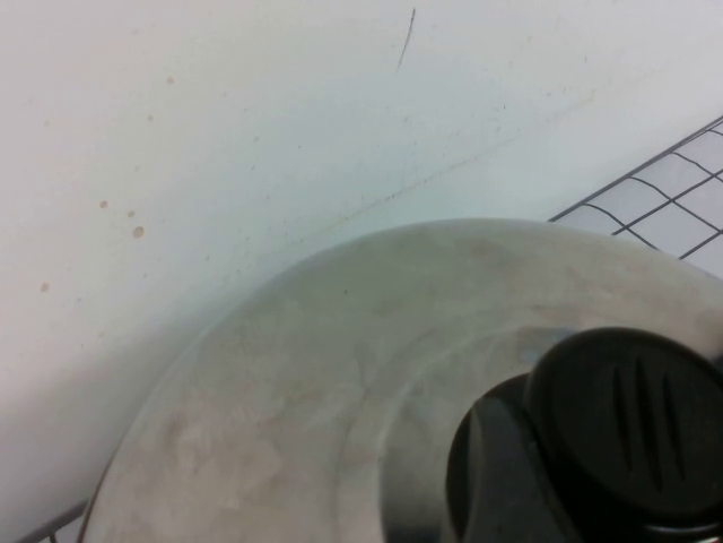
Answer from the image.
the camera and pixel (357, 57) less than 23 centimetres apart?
no
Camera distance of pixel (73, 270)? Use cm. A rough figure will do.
Maybe 28 centimetres.
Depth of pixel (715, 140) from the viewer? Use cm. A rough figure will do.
Roughly 57 centimetres.
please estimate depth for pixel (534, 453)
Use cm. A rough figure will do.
Somewhere near 9 centimetres.
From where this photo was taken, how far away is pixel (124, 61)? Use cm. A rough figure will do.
24 centimetres.
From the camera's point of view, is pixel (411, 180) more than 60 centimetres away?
no
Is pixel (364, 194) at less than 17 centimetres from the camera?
no
